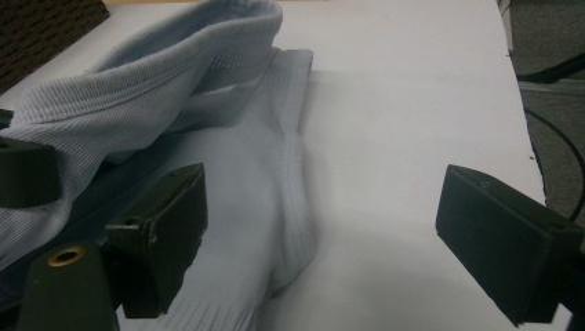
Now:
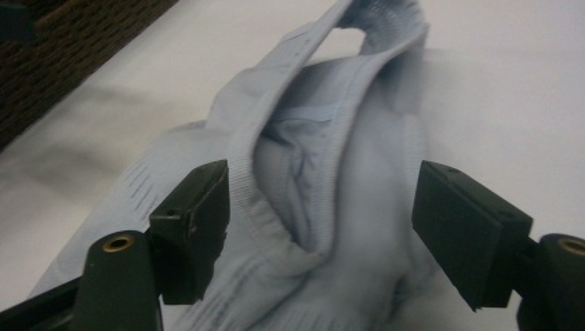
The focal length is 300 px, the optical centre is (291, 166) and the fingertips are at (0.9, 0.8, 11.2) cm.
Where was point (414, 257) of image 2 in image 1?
[286, 251]
